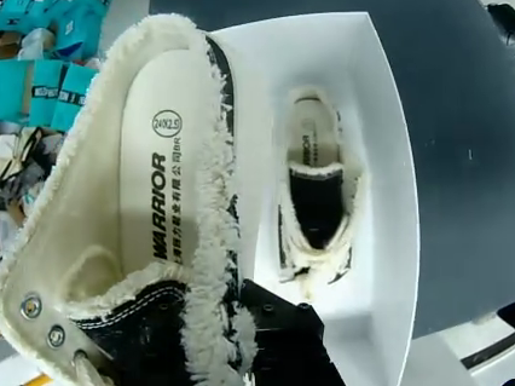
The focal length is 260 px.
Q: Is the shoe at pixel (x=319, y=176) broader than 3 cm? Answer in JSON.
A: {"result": true}
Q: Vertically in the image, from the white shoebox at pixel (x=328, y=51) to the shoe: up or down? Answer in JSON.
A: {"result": "down"}
